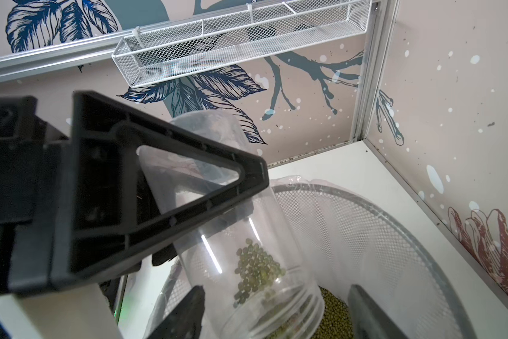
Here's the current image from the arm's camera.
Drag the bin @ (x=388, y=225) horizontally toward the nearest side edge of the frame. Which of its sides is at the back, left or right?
Left
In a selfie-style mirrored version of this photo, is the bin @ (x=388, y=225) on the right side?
No
